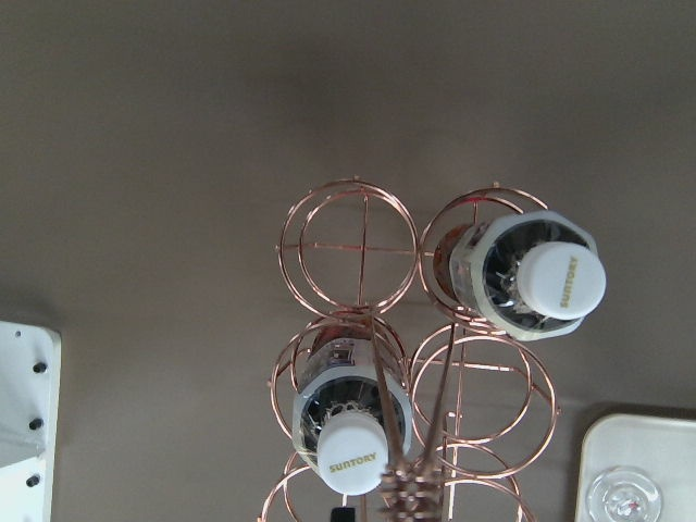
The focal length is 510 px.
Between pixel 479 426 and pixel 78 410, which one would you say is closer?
pixel 479 426

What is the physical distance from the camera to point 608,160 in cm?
43.5

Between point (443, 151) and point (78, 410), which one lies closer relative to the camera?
point (443, 151)

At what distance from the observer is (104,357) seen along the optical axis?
49.9cm

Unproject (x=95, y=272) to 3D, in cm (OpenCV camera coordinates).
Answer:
(-24.6, 0.8, 49.0)

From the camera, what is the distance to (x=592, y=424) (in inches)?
18.31

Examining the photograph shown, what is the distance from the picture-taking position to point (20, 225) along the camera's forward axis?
0.492m

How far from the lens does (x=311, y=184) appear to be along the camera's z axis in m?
0.462

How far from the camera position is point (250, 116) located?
459 mm

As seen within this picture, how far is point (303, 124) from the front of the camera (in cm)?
45.6

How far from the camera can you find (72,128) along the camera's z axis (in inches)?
18.76

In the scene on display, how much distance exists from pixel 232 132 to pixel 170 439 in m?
0.307

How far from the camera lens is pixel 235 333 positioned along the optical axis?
48.4cm

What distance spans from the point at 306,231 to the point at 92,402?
0.911 ft

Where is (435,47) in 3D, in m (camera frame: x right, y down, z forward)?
(0.075, -0.188, 0.438)

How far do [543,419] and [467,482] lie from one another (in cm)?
9.4

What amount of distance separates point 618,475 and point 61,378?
534 mm

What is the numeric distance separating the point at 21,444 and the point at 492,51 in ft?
1.817

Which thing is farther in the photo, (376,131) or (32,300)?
(32,300)

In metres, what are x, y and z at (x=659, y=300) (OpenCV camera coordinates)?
(0.274, 0.032, 0.444)

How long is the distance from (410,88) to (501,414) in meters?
0.308
